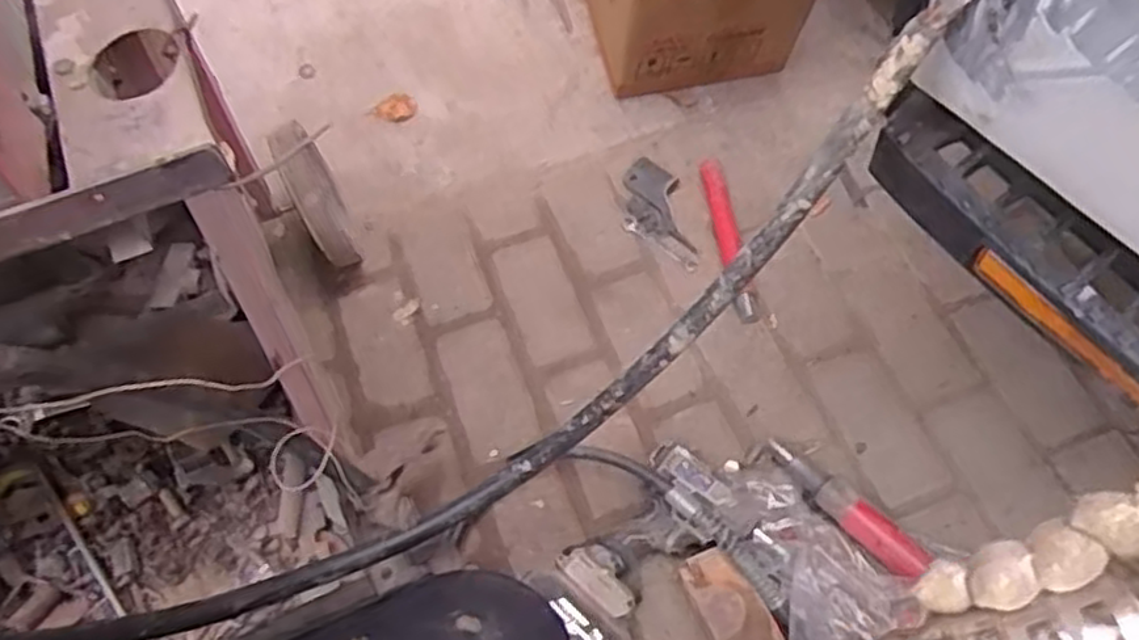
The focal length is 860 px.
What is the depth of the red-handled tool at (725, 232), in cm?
111.5
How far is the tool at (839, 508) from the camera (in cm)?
91.2
